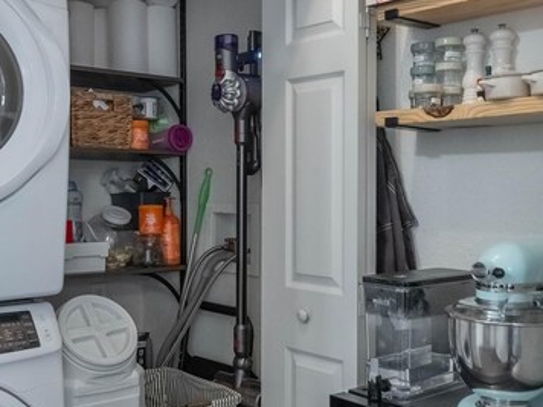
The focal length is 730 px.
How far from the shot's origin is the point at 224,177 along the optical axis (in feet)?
10.1

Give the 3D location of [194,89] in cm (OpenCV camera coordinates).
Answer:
(-34, -51, 322)

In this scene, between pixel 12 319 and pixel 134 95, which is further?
pixel 134 95

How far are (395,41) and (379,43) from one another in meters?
0.05

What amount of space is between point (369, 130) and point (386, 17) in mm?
327

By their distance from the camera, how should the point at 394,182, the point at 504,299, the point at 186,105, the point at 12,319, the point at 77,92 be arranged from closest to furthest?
the point at 504,299 → the point at 12,319 → the point at 394,182 → the point at 77,92 → the point at 186,105

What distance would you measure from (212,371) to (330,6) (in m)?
1.64

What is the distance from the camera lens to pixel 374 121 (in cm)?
216

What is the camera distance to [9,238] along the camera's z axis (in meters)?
1.86

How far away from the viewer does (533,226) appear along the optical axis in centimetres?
201

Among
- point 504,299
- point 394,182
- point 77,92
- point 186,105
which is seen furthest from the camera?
point 186,105

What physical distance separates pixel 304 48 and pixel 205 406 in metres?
1.25

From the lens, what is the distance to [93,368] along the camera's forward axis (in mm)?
2070

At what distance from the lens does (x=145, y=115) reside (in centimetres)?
304

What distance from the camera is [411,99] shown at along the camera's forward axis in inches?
81.5

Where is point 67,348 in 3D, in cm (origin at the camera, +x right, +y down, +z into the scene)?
(-59, 42, 206)

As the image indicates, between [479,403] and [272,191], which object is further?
[272,191]

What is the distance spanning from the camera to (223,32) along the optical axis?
3058mm

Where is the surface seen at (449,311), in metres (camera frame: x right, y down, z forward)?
(0.40, 0.25, 1.70)

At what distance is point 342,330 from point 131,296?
4.77 ft

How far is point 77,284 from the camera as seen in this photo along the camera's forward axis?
3033 mm

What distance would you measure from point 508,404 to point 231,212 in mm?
1614
